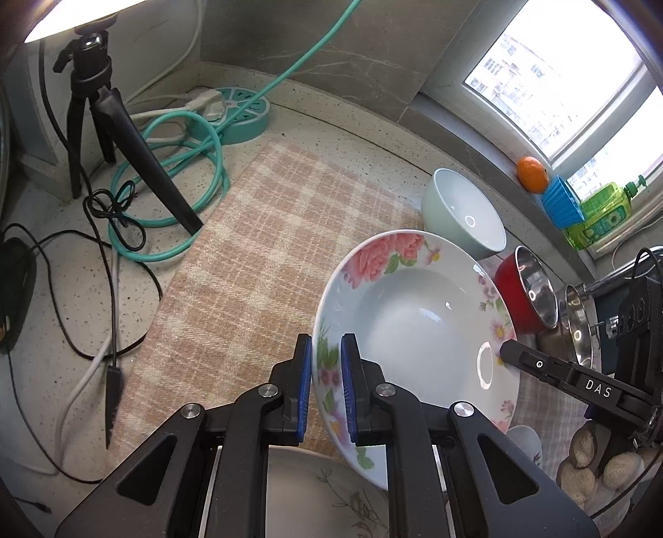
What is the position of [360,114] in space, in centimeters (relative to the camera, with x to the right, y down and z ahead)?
(5.0, -24.0, 32.6)

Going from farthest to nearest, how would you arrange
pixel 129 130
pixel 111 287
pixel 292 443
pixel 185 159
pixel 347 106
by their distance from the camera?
1. pixel 347 106
2. pixel 185 159
3. pixel 111 287
4. pixel 129 130
5. pixel 292 443

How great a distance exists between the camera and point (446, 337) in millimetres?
174

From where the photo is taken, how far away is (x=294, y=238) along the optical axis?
0.21 meters

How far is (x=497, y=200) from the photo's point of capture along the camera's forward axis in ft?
1.22

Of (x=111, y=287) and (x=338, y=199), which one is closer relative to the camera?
(x=111, y=287)

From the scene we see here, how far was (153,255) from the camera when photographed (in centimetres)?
17.5

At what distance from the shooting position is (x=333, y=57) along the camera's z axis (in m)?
0.26

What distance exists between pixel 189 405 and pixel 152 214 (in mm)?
219

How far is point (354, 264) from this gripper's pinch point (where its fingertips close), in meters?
0.04

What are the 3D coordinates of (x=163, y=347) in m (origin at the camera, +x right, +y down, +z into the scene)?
(-0.110, 0.049, 0.142)

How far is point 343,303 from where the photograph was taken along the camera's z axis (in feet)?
0.45

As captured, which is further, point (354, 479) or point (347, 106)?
point (347, 106)

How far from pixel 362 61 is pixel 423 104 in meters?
0.13

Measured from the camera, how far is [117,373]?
0.427ft

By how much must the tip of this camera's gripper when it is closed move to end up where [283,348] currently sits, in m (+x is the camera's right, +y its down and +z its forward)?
(-0.030, 0.017, 0.040)

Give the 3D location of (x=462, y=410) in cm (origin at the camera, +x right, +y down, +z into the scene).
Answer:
(4.2, 4.2, 6.2)

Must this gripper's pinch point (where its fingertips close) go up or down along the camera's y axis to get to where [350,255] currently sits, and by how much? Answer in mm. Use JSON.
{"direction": "up", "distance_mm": 45}

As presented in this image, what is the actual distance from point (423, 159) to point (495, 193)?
5.88 inches

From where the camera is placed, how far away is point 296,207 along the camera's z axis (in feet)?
0.73

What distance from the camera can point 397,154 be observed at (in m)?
0.37

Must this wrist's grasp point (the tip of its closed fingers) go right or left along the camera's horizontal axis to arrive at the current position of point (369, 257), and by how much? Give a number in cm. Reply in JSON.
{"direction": "right", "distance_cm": 2.6}

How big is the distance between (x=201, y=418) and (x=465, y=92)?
0.55 m

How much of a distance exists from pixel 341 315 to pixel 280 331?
0.06 m

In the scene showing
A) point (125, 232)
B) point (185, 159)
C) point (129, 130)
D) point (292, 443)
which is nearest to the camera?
point (292, 443)

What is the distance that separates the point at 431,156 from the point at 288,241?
0.30 meters
